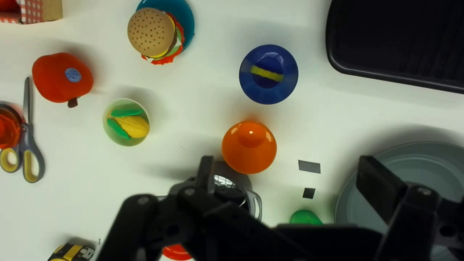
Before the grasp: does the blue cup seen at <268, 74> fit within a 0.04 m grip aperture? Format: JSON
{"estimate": false}
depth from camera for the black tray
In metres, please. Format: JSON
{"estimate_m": 0.387}
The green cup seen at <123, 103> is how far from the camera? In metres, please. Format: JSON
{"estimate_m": 0.437}
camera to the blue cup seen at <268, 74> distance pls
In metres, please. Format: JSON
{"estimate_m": 0.410}
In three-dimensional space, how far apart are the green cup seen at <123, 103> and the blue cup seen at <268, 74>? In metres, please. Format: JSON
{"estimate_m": 0.240}
